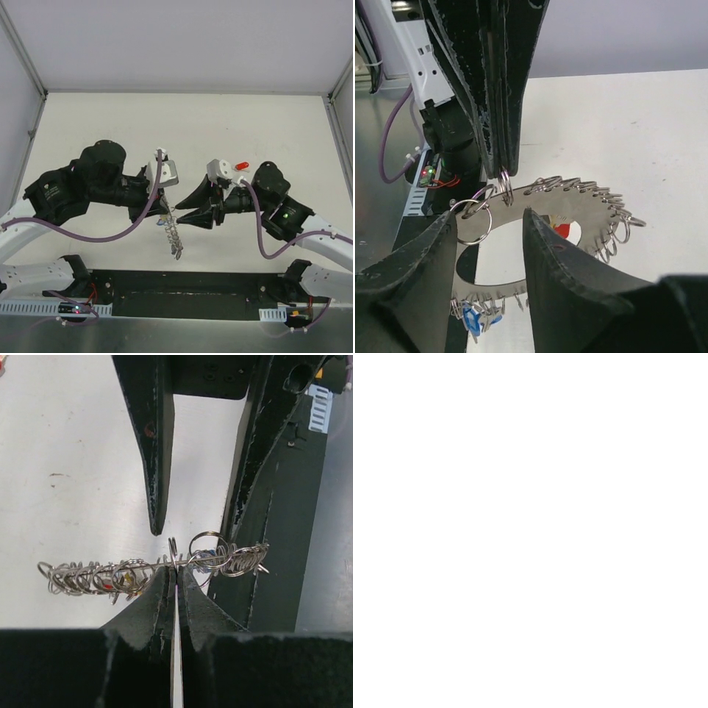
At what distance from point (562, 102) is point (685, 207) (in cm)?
29.6

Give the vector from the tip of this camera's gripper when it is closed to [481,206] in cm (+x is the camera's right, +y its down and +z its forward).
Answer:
(-0.5, -0.5, 0.6)

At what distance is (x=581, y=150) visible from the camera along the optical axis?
55.0 cm

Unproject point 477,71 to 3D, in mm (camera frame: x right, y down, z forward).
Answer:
(-21, -40, 120)

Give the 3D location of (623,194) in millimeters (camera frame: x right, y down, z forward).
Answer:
(133, 27, 488)

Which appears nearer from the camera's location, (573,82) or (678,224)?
(678,224)

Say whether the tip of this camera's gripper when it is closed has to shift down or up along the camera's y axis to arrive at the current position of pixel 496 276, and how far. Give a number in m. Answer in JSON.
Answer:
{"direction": "down", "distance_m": 0.112}

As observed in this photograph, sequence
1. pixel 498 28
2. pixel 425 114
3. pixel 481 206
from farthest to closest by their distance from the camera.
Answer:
pixel 425 114
pixel 481 206
pixel 498 28

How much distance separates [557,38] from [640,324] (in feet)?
2.375

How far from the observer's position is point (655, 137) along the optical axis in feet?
1.847

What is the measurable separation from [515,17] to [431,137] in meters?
0.354

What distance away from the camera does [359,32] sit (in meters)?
0.648

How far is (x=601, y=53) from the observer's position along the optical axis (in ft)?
2.356

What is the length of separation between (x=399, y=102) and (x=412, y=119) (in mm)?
63

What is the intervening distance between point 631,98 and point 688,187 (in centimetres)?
22.4

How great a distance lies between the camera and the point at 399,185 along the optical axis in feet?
1.692

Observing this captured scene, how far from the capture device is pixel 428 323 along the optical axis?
0.261ft

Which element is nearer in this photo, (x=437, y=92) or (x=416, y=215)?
(x=437, y=92)

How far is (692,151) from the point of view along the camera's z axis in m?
0.538

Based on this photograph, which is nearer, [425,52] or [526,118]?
[425,52]

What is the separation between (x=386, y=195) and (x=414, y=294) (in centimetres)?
48.7

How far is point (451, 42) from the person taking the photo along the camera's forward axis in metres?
0.111

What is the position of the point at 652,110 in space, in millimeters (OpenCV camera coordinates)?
(218, -122, 611)

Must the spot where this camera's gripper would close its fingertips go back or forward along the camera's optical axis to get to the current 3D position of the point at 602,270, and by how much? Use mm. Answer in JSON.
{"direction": "back", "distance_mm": 66}

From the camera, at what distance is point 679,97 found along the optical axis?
630mm

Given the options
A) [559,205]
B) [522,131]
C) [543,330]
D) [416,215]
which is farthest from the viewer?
[522,131]

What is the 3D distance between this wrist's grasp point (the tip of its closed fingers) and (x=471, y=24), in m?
0.082
